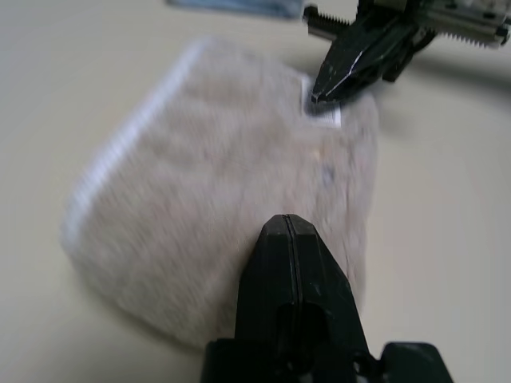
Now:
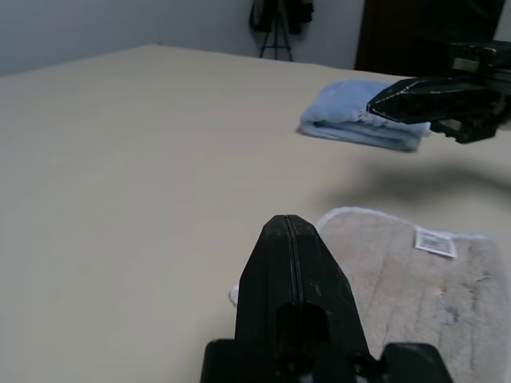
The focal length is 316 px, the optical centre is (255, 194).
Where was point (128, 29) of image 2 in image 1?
out of view
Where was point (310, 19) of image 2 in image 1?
out of view
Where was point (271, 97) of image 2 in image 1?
out of view
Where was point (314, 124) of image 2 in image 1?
out of view
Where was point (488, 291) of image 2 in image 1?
[363, 146]
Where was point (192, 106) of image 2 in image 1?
out of view
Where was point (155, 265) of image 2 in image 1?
out of view
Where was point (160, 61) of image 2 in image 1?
out of view
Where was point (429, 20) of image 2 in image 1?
out of view
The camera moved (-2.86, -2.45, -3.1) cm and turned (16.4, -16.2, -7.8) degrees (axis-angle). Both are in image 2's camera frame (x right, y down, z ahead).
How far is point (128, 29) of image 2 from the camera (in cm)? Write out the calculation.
Same point in image 1: out of view, so can't triangulate
Depth ≈ 117.8 cm
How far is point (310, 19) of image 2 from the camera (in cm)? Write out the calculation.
Same point in image 1: out of view, so can't triangulate
Depth ≈ 223.3 cm
